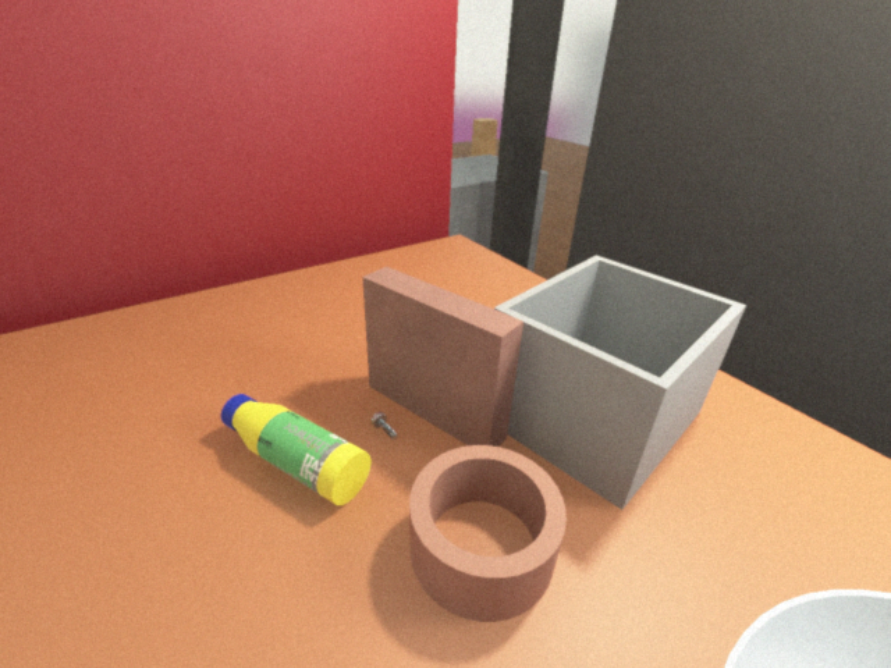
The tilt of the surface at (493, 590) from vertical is 0°.
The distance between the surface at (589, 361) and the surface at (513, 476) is 9.9 centimeters.
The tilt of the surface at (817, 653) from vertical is 37°.
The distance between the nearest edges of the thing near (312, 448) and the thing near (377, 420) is 4.0 centimeters.
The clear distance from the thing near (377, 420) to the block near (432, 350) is 2.6 centimeters.
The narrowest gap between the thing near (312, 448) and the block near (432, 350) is 8.0 centimeters.
